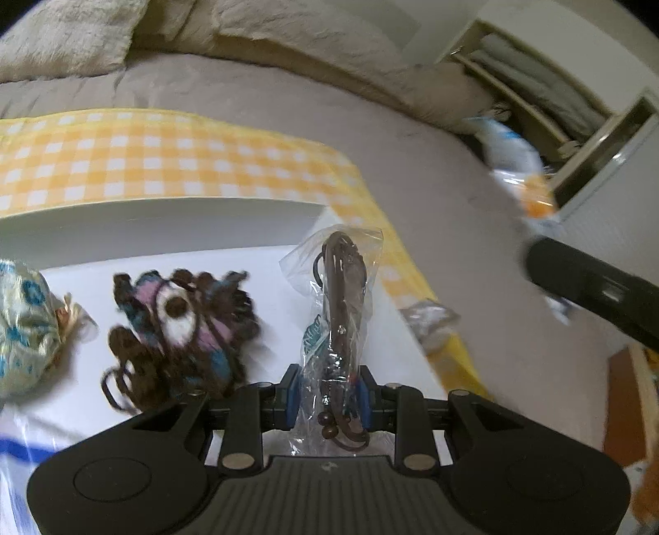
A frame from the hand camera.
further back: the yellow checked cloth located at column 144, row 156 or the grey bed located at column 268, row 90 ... the grey bed
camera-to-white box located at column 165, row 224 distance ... 186 mm
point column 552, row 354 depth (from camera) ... 481 mm
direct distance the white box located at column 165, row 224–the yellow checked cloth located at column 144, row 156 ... 131 mm
